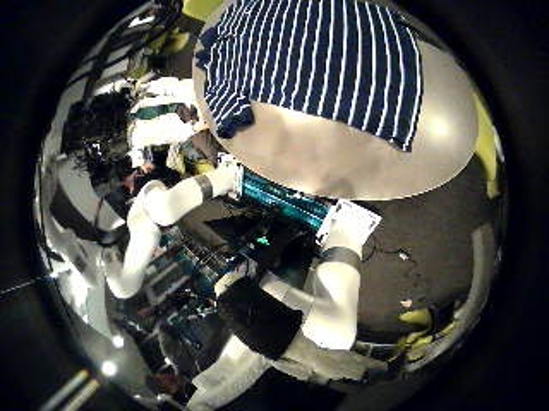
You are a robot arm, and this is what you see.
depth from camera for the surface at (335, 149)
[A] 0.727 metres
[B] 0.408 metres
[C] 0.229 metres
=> [C] 0.229 metres
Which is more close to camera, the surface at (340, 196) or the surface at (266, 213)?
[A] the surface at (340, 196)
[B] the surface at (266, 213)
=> [A] the surface at (340, 196)
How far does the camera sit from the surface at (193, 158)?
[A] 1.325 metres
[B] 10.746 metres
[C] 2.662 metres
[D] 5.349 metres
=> [A] 1.325 metres
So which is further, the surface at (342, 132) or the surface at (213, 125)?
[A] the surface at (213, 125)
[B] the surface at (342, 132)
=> [A] the surface at (213, 125)
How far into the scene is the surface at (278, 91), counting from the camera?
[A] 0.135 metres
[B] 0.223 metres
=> [B] 0.223 metres
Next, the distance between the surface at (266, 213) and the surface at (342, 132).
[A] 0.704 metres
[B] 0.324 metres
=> [B] 0.324 metres
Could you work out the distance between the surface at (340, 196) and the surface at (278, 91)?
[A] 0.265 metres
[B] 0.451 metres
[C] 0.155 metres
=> [A] 0.265 metres
